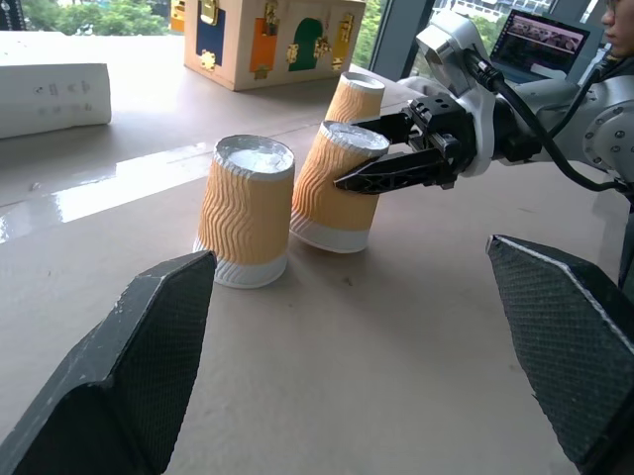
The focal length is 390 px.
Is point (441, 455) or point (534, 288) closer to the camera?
point (534, 288)

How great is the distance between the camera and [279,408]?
0.202 m

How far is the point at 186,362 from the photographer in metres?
0.080

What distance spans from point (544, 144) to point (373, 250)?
14.6 centimetres

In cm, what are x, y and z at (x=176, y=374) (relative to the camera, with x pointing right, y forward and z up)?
(-2.7, 7.5, -2.6)

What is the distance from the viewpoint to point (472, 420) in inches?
8.73

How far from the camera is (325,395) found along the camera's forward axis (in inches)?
8.44

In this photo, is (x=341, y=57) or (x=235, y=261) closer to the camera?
(x=235, y=261)

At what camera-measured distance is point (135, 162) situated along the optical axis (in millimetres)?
357

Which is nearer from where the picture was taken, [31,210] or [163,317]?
[163,317]

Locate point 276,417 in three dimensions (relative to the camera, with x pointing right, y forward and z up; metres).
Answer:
(-0.021, 0.198, -0.091)

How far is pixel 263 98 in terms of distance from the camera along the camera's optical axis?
56.2 cm

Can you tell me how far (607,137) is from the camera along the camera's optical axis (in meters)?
0.279

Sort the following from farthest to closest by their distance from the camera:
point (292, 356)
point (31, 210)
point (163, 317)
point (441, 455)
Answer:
point (31, 210)
point (292, 356)
point (441, 455)
point (163, 317)

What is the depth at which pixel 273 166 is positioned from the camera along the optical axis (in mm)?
238

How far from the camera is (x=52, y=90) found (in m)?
0.338

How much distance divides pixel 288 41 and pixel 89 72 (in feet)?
1.028

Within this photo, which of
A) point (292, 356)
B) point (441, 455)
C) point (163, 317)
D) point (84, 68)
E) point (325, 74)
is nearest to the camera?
point (163, 317)

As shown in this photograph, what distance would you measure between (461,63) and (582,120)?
104mm

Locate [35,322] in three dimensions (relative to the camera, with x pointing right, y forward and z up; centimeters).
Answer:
(-15.0, 20.6, -4.4)

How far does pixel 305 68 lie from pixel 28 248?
518 mm

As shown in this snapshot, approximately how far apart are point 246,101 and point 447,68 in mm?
338

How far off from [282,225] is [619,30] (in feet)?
3.172
